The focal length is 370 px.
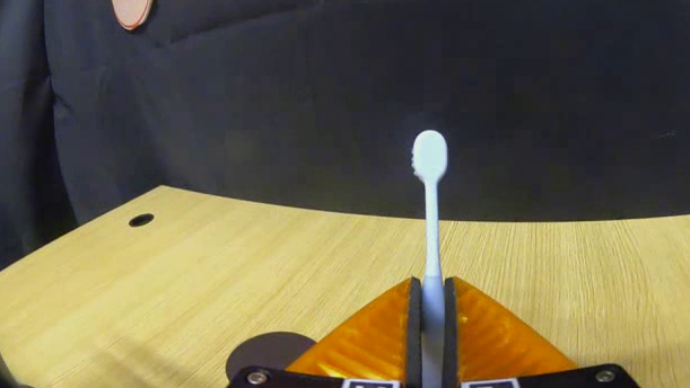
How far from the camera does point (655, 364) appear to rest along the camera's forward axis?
0.163 m

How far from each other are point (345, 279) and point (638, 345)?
0.291 meters

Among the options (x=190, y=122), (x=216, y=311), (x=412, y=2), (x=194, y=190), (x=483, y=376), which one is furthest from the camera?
(x=194, y=190)

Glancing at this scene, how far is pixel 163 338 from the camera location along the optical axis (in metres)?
0.319

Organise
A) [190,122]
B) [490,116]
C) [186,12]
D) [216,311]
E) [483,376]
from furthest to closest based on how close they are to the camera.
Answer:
[190,122] → [186,12] → [216,311] → [490,116] → [483,376]

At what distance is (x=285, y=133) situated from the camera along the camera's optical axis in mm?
473

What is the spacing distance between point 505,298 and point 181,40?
1.847 ft

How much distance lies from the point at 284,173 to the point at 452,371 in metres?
0.464

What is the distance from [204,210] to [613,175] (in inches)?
24.15

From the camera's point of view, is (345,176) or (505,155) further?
(345,176)

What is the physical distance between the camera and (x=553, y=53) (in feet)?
0.828

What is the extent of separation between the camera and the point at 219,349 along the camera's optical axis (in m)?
0.305

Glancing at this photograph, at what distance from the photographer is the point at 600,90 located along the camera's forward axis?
25.2 centimetres

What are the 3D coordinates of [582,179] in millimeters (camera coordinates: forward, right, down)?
(319, 242, -8)

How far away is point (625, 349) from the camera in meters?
0.192

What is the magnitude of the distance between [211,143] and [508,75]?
1.553ft

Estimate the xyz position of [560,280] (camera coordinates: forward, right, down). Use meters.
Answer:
(0.291, 0.194, 0.102)

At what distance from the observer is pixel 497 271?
33.3cm

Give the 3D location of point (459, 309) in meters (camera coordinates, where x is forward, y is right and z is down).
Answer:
(0.122, 0.038, 0.049)

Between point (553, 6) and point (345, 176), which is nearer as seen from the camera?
point (553, 6)

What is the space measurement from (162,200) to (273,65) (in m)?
0.452

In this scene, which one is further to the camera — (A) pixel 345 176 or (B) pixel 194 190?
(B) pixel 194 190

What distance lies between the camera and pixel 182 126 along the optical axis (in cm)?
59.8
